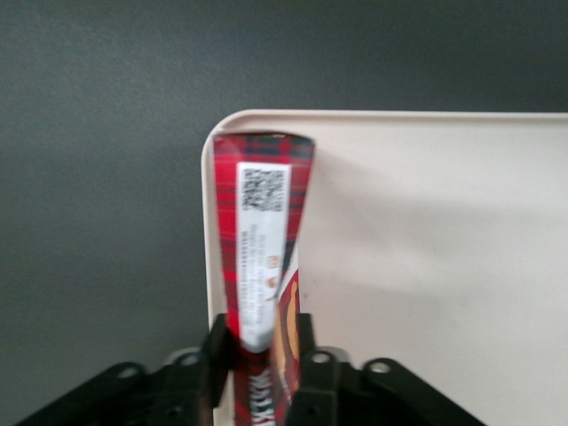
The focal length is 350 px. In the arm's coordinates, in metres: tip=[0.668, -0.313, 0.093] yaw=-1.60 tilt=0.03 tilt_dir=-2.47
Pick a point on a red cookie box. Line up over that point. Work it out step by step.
Red cookie box: at (257, 231)
Going straight down, the gripper lands at: (261, 327)
Gap right in the image ≈ 0.001 m
Gap up in the image ≈ 0.051 m
Image right, in the arm's axes = (cos(yaw), sin(yaw)) = (cos(-1.60), sin(-1.60)) = (-0.029, -1.000)
Image up, in the arm's axes = (-sin(yaw), cos(yaw)) = (1.000, -0.029)
Move = gap right × image right + gap up × image up = 0.001 × (-0.029, -1.000) + 0.051 × (1.000, -0.029) = (0.051, -0.002) m
Target = tip + move = (0.668, -0.313) + (0.051, -0.002) = (0.719, -0.315) m
Length of the move = √(0.051² + (-0.002)²) = 0.051 m
Already lined up (within 0.02 m)? 0.051 ≥ 0.02, so no
